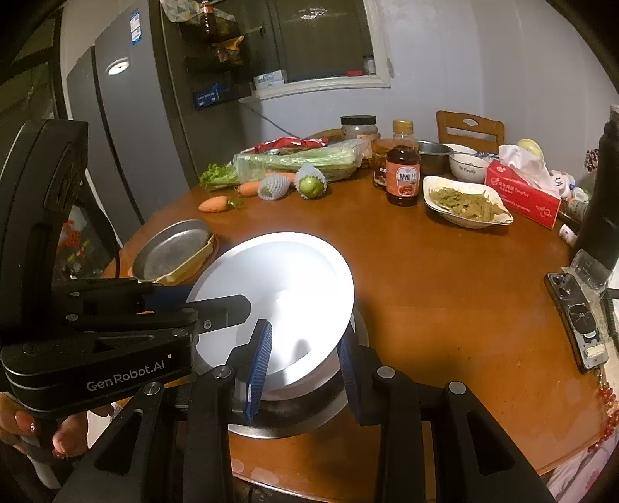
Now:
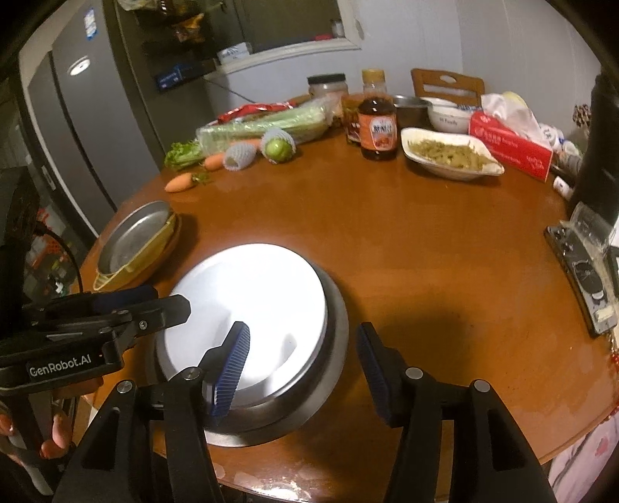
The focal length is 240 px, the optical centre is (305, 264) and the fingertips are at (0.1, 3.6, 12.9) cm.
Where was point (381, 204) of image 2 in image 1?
[400, 248]
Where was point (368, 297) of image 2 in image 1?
[381, 329]
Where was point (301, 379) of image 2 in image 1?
[322, 387]
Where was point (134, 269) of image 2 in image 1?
[174, 280]
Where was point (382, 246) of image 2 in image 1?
[398, 285]
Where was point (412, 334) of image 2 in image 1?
[416, 362]
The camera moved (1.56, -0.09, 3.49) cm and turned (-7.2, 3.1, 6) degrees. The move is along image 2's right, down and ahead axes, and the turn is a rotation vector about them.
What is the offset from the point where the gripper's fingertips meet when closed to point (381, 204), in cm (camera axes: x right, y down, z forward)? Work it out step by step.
In image 1: (400, 248)
Lens distortion: small
Corrected for the turn = (400, 248) rotated by (7.2, -3.1, -6) degrees = (383, 209)
Shift in y = 209 − 204 = 5 px, too small to triangulate
Estimated depth ≈ 27.2 cm
Right of the camera ≈ 9.1 cm
Down from the camera ≈ -7.2 cm
From the fingertips = (right, down, depth) − fingertips = (9.1, -7.2, 27.2) − (0.1, 3.6, 12.9) = (9.0, -10.8, 14.3) cm
Would closing now pinch that exact spot? no
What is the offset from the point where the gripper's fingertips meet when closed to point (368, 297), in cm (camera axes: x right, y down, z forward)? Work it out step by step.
In image 1: (381, 329)
Lens distortion: small
Corrected for the turn = (381, 329) rotated by (7.2, -3.1, -6) degrees = (370, 290)
Shift in y = 290 − 297 = -7 px, too small to triangulate
Estimated depth ≈ 19.2 cm
Right of the camera ≈ 5.2 cm
Down from the camera ≈ 2.7 cm
From the fingertips = (right, down, depth) − fingertips = (5.2, 2.7, 19.2) − (0.1, 3.6, 12.9) = (5.1, -0.9, 6.3) cm
Would closing now pinch that exact spot? no
